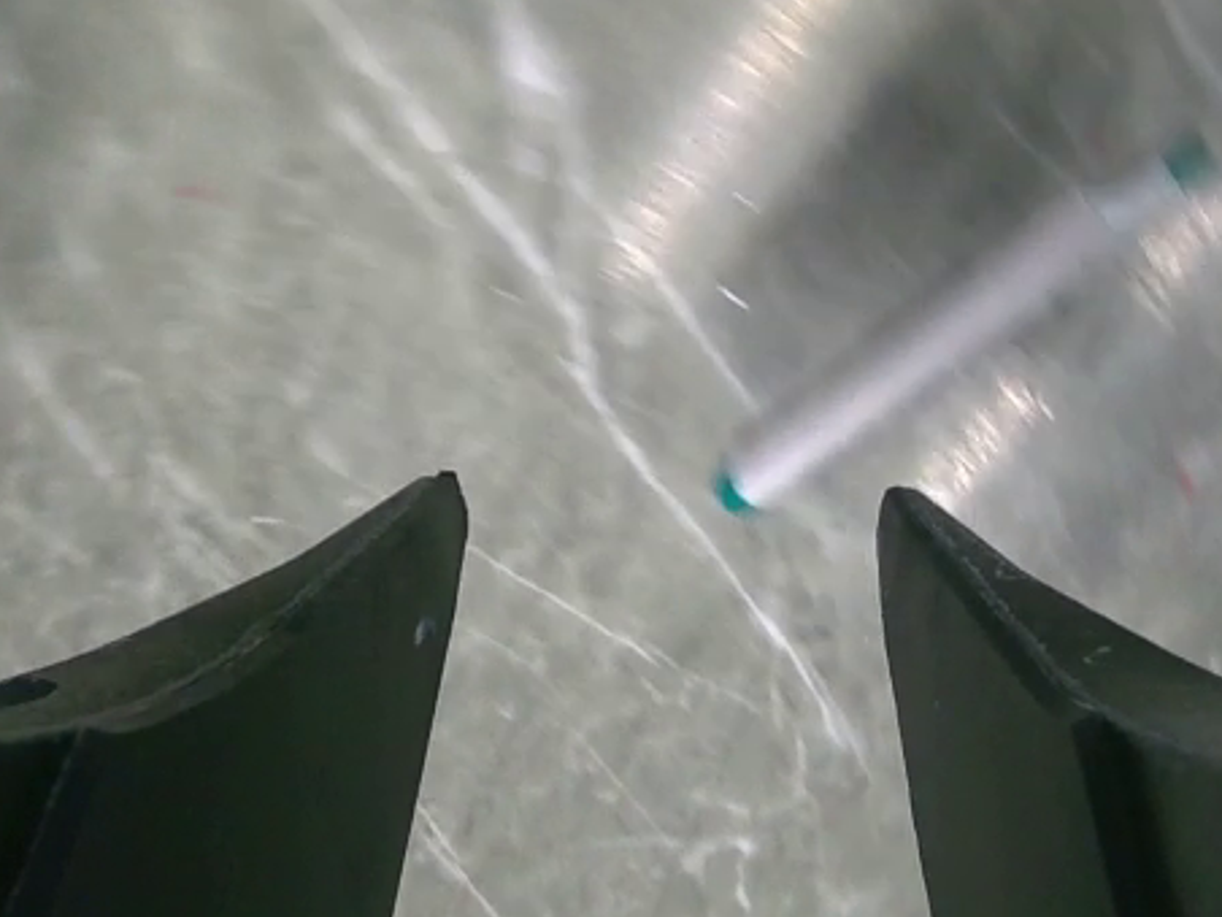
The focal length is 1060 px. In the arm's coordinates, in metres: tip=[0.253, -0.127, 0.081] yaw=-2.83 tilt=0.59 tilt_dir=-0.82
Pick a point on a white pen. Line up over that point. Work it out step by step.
White pen: pixel (1007, 288)
Spot straight below the gripper: (783, 353)
Gap right in the picture ≈ 0.043 m
Gap up in the picture ≈ 0.018 m
Picture right, in the arm's axes = (cos(yaw), sin(yaw)) = (cos(-2.83), sin(-2.83)) = (-0.952, -0.307)
Picture up, in the arm's axes = (-sin(yaw), cos(yaw)) = (0.307, -0.952)
Move = gap right × picture right + gap up × picture up = 0.043 × (-0.952, -0.307) + 0.018 × (0.307, -0.952) = (-0.035, -0.030) m
Goal = tip + move = (0.253, -0.127) + (-0.035, -0.030) = (0.218, -0.157) m
Length of the move = √((-0.035)² + (-0.030)²) = 0.046 m
Lined up before moving (within 0.02 m)? 0.046 ≥ 0.02, so no
